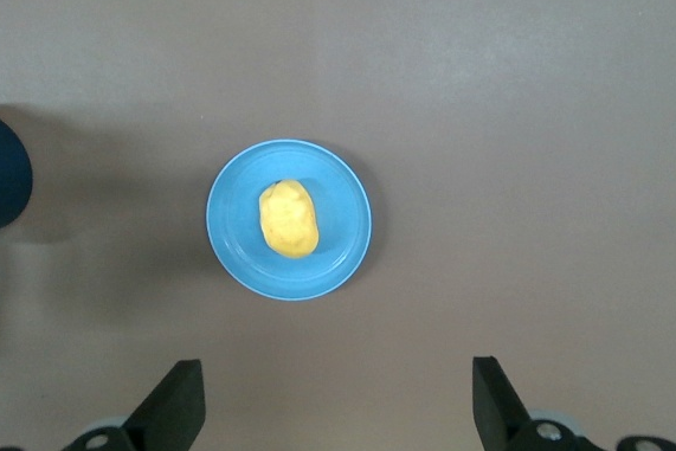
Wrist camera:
With respect to the gripper tips, the lateral displacement of the plate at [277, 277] is 99 mm left.
With respect to the gripper tips, the lateral displacement of the potato is 74 mm left.
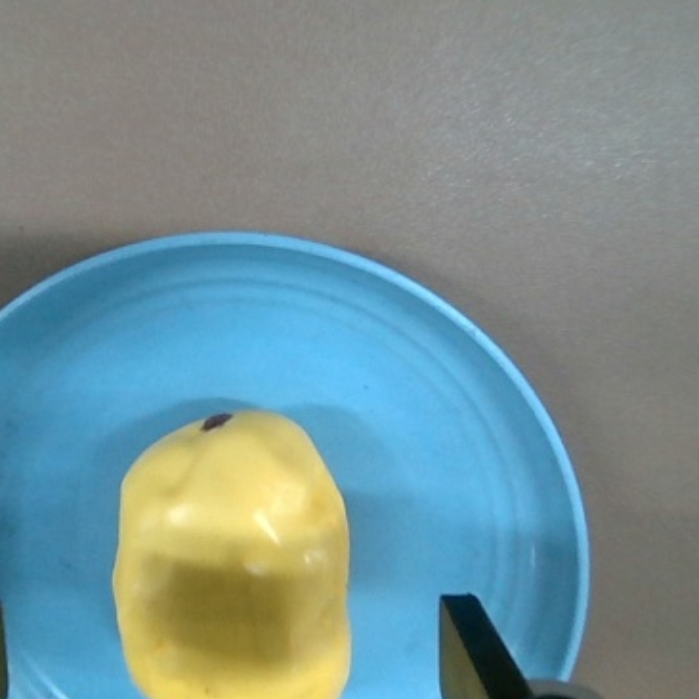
With respect to the gripper tips, the lateral displacement of the plate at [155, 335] is 21 mm left.
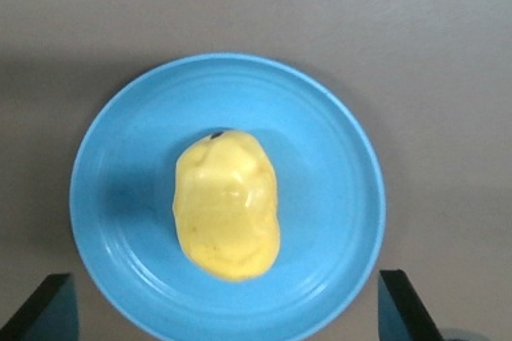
With respect to the gripper tips, the lateral displacement of the plate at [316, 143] is 46 mm right.
